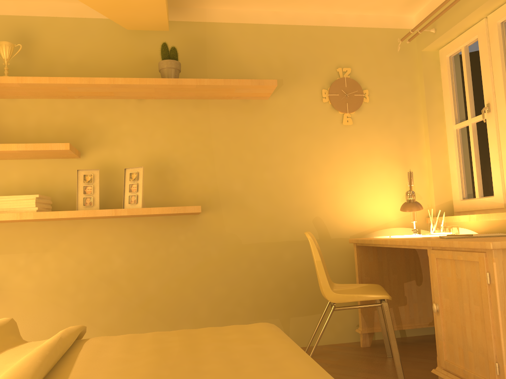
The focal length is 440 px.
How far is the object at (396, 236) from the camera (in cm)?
287.8
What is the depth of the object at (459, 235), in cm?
220.3
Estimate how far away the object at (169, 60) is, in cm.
285.2
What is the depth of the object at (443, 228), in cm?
289.1
